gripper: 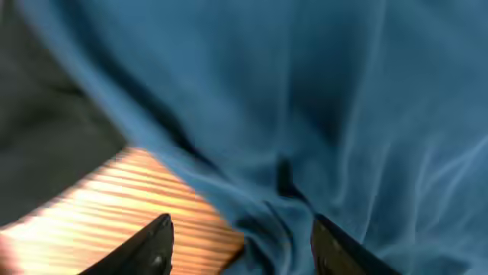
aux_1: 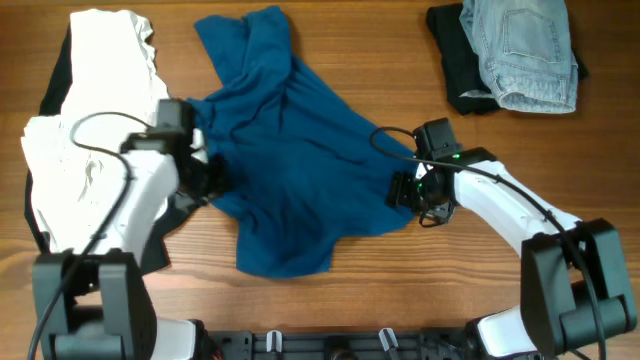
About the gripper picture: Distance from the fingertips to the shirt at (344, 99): 9.9 cm.
